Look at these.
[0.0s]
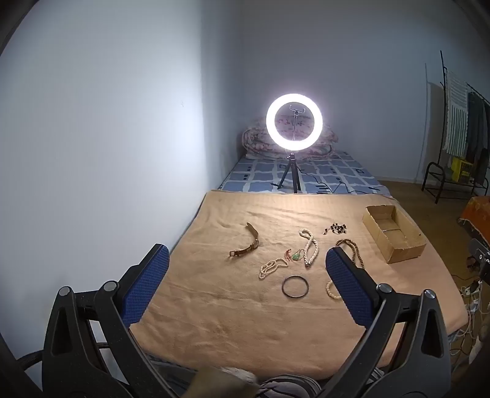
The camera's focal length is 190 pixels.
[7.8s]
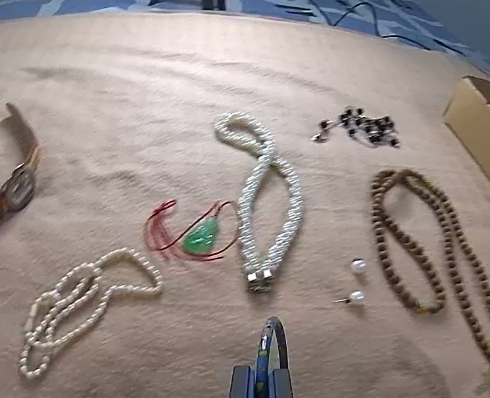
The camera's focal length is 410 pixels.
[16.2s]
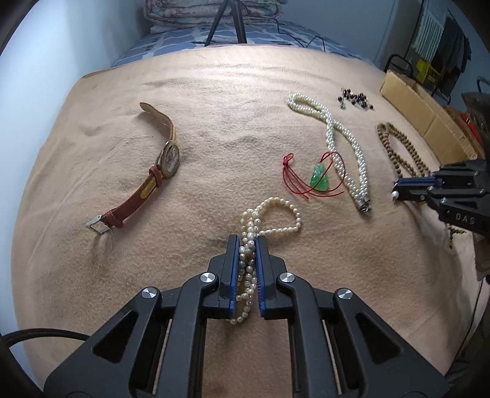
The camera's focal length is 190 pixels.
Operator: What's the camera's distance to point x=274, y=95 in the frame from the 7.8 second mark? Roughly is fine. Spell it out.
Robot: Three hundred ninety-six millimetres
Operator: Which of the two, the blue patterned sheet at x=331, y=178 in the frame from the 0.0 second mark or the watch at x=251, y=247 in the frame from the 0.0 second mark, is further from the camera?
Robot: The blue patterned sheet
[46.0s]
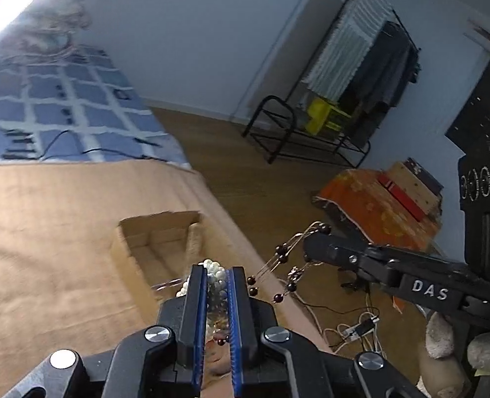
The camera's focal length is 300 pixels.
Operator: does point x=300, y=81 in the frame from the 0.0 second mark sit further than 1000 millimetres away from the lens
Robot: Yes
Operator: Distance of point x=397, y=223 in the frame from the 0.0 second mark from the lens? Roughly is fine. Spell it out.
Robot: Five hundred eighty-four millimetres
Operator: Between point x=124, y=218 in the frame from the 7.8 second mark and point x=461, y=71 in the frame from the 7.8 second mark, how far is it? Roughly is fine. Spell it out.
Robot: Six hundred millimetres
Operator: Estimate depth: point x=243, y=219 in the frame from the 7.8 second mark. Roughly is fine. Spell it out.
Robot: Two hundred sixty-four millimetres
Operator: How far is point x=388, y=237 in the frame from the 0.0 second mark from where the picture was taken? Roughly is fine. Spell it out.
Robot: Five hundred thirty-four millimetres
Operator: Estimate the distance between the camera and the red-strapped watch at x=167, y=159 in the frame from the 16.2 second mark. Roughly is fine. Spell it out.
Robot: One hundred forty-seven millimetres
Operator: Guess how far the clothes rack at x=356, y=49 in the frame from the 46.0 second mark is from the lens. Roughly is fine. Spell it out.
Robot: One thousand nine hundred eighteen millimetres
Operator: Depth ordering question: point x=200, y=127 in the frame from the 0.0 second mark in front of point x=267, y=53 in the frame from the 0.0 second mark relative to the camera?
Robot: Yes
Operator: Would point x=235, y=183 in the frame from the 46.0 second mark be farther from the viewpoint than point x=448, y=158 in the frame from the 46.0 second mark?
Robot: No
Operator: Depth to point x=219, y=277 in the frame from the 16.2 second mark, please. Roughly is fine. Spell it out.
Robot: Eighty-one millimetres
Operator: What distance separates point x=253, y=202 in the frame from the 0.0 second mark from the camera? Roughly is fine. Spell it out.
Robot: Eight hundred thirty-three millimetres
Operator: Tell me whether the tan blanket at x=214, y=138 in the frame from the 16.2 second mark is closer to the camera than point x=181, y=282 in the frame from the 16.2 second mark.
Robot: No
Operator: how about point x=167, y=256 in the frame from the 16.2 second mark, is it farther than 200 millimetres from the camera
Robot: No
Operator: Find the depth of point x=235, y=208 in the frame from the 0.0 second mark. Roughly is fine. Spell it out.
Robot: Seven hundred ninety-five millimetres
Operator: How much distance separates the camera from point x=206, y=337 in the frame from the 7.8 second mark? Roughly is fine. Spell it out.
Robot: Two hundred six millimetres
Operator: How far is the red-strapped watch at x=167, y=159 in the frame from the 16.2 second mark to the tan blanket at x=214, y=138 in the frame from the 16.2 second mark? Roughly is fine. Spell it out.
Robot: Fifty-five millimetres
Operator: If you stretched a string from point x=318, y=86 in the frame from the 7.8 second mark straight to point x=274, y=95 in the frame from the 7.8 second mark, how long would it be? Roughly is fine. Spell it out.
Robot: Sixty-four millimetres
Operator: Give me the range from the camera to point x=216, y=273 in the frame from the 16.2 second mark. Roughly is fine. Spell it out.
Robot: Eighty-three millimetres
